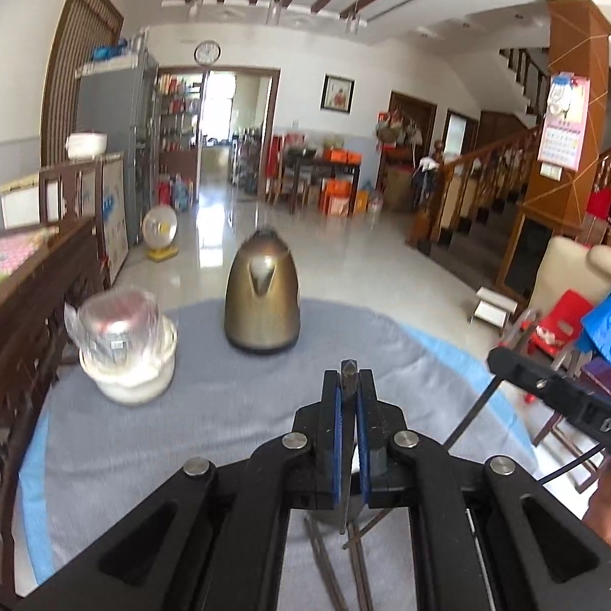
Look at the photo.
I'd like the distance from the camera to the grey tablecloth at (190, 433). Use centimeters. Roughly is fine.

Maybe 39 centimeters.

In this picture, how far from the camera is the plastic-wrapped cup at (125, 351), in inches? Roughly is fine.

I'd estimate 14 inches.

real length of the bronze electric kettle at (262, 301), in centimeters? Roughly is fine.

23 centimeters or so.

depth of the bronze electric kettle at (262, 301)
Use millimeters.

It's roughly 529 millimeters from the lens.

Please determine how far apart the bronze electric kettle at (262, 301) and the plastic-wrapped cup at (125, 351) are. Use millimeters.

About 249 millimeters apart.

